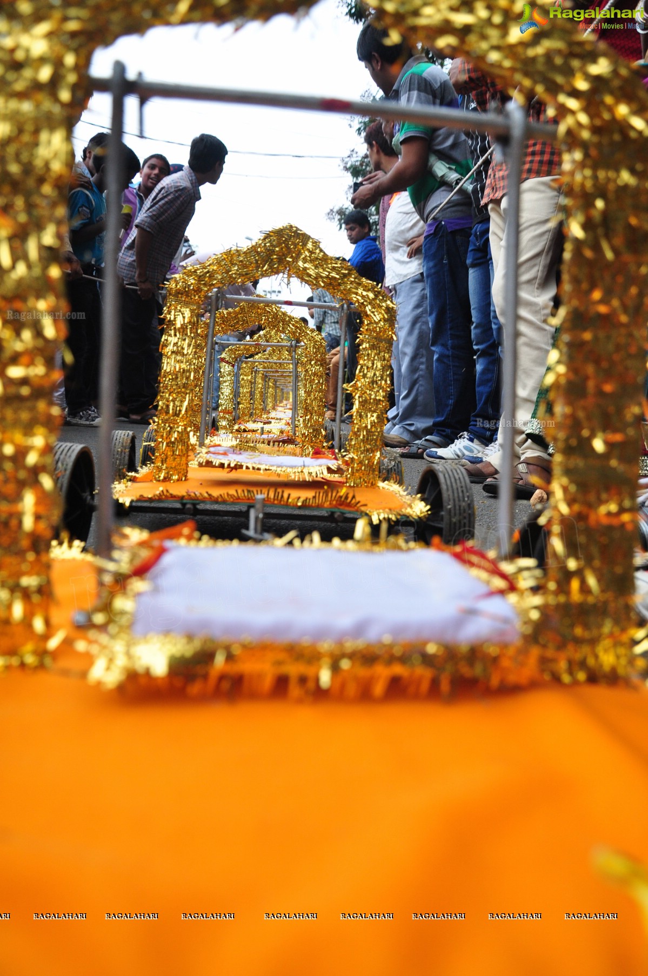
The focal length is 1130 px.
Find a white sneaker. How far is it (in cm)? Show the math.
Pixel: (459, 450)
Edge pixels: (426, 455), (485, 446)
Span in pixels = sqrt((485 - 426)^2 + (455 - 446)^2) = 60 px
Physical span: about 25.8 cm
Depth = focal length * physical span / span in pixels = 1130 * 25.8 / 60 = 485.9 cm
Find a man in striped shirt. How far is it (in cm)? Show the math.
Pixel: (439, 225)
Edge pixels: (386, 31), (472, 435)
Span in pixels = sqrt((472 - 386)^2 + (435 - 31)^2) = 413 px
Physical span: about 182.1 cm
Depth = focal length * physical span / span in pixels = 1130 * 182.1 / 413 = 498.2 cm
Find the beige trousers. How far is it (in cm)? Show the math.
Pixel: (529, 291)
Edge pixels: (523, 458), (532, 180)
Span in pixels = sqrt((532 - 523)^2 + (458 - 180)^2) = 278 px
Physical span: about 91.2 cm
Depth = focal length * physical span / span in pixels = 1130 * 91.2 / 278 = 370.7 cm
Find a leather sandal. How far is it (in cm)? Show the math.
Pixel: (525, 478)
Edge pixels: (486, 492), (550, 469)
Span in pixels = sqrt((550 - 486)^2 + (492 - 469)^2) = 68 px
Physical span: about 22.4 cm
Depth = focal length * physical span / span in pixels = 1130 * 22.4 / 68 = 372.2 cm
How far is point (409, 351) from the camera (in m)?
5.80
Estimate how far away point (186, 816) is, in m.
1.76
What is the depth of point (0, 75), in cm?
186.0
